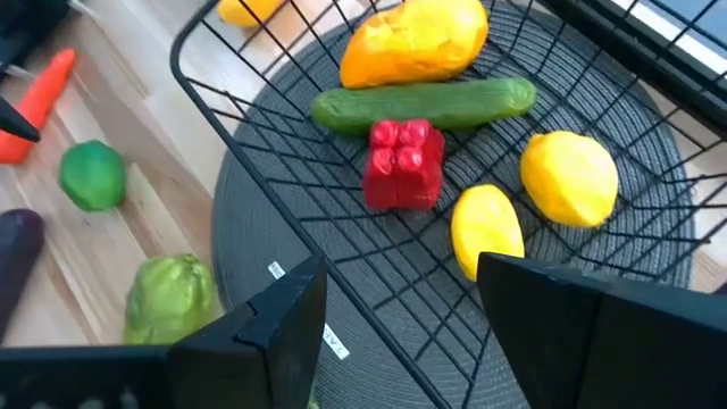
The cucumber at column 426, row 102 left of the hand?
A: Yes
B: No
B
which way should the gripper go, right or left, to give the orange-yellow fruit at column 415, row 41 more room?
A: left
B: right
A
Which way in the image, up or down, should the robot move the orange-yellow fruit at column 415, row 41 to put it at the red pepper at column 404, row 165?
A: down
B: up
A
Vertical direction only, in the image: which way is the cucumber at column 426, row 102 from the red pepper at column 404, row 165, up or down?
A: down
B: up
B
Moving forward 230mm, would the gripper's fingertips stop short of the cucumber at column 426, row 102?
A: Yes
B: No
B
